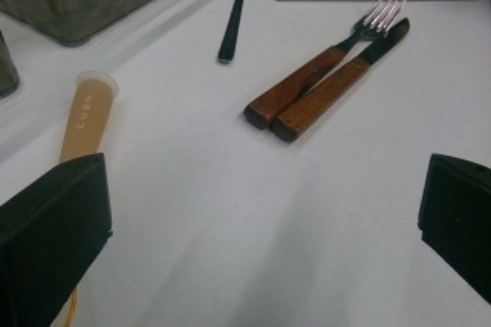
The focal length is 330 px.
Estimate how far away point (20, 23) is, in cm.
21.2
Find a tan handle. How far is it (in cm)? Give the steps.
Location: (84, 116)
Edges: (70, 115), (105, 124)
Size in the image = √((105 - 70)² + (124 - 115)²) = 36 px
Actual size ≈ 1.6 cm
Depth = focal length × actual size / size in the image = 330 × 1.6 / 36 = 14.7 cm
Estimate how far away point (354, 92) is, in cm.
22.2
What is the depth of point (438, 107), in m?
0.227
